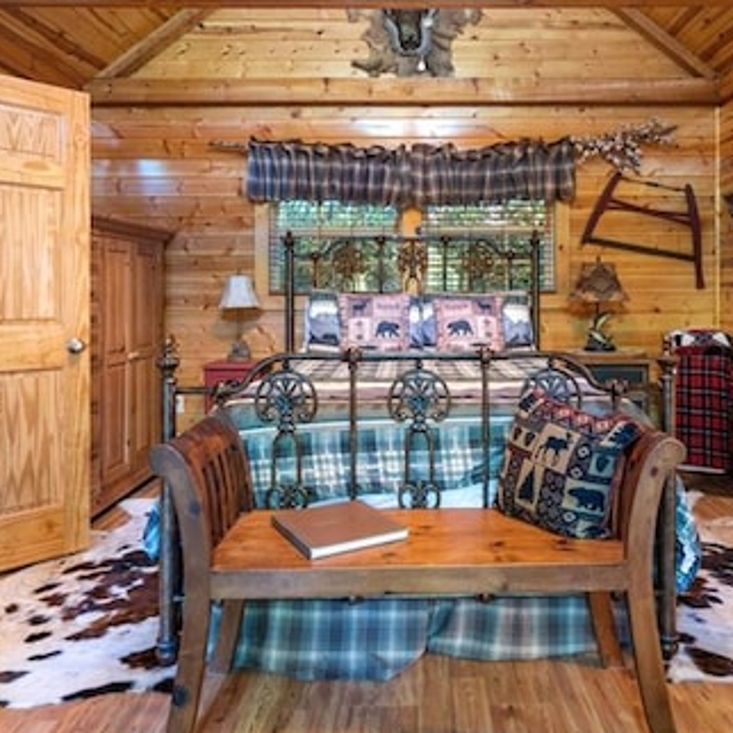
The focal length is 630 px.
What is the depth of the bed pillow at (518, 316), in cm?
422.7
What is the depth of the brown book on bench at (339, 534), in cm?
173.2
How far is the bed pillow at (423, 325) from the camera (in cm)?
412.9
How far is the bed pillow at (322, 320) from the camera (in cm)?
412.1
